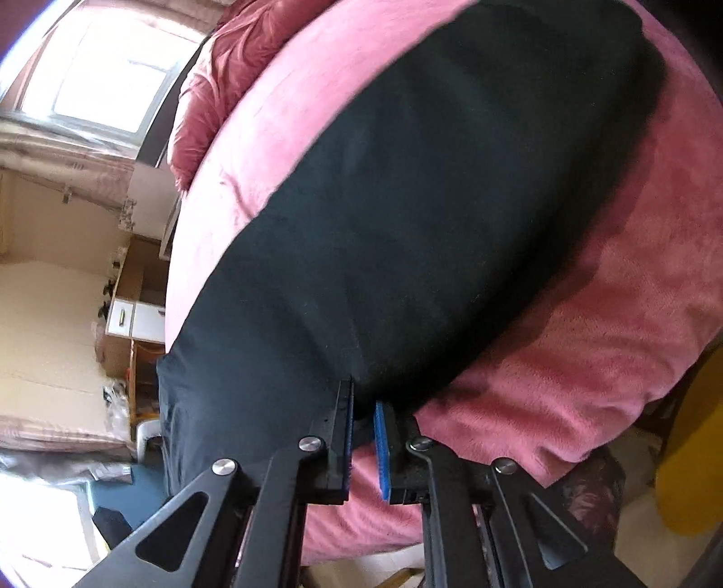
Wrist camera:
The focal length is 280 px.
(1) Camera-to-point (185,184) range?
Solution: Roughly 93.3 centimetres
(2) Is point (321,446) nearer the camera than point (352,308), or is it the reverse?
Solution: Point (321,446)
(3) Which one is farther, camera-wise: point (238,382) or point (340,296)?
Solution: Point (238,382)
(4) distance from camera to point (519,111)?
Solution: Roughly 9.4 centimetres
(5) What's the camera's distance to point (586,393)?
Solution: Roughly 7.8 centimetres
